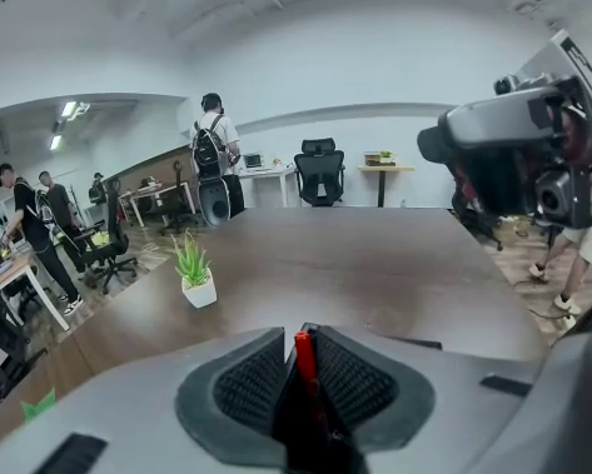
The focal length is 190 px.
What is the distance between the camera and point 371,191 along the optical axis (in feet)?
8.327

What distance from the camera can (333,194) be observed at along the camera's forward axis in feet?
7.172

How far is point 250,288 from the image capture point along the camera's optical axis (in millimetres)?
345

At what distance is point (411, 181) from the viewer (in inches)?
90.14

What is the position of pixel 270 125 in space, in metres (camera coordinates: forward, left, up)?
(2.476, 0.370, 1.622)

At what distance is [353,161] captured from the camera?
2.410 m

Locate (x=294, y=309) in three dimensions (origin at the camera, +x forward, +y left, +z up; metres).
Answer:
(0.289, 0.002, -0.116)

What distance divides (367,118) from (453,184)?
1.513 m

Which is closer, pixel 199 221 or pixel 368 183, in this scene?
pixel 368 183

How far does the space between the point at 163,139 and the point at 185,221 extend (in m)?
1.761

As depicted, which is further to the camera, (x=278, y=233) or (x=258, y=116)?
(x=258, y=116)

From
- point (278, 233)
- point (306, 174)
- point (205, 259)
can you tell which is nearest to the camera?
point (205, 259)

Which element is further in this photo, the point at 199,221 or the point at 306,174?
the point at 199,221

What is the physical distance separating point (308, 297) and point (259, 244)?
0.788ft

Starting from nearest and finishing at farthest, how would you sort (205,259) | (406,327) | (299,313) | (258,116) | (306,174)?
(406,327)
(299,313)
(205,259)
(306,174)
(258,116)

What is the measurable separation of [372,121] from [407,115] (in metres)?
0.462

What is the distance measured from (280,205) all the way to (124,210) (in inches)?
179.91

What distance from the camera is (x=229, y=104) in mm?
2402

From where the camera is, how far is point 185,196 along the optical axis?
358.6 centimetres

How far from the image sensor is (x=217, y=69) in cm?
215.4

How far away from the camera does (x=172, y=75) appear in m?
1.985

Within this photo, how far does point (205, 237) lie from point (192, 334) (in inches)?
15.42

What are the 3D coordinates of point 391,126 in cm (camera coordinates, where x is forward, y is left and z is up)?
(203.7, -121.8, 141.0)
